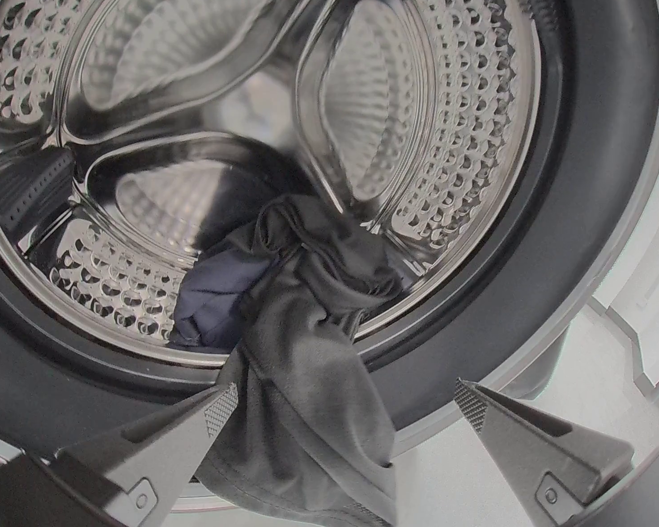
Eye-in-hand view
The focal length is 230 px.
Relative to point (520, 244), how far back does point (334, 176) sit? Roughly is fine.
Answer:
19 cm.
For this image, determine the depth of the blue cloth at (213, 298). Roughly is fine.
Answer:
21 cm.
How far off is point (463, 314) from whoever took this picture? Roughly is fine.
Answer:
15 cm.
Say which is nearer to the lens: point (525, 432) or point (147, 367).
Answer:
Point (525, 432).
